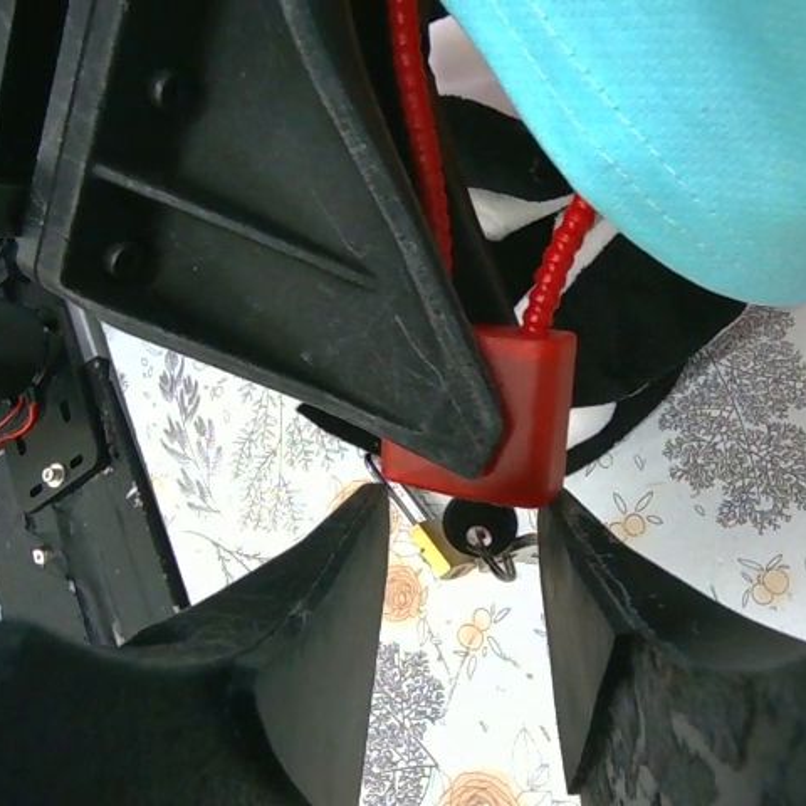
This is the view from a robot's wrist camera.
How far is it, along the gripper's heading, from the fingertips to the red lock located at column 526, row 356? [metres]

0.005 metres from the fingertips.

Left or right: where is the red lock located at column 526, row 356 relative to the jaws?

Looks like right.

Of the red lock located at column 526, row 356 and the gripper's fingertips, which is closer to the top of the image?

The red lock located at column 526, row 356 is nearer the top of the image than the gripper's fingertips.

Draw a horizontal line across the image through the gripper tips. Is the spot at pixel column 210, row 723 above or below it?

In the image, the spot at pixel column 210, row 723 is below the gripper tips.

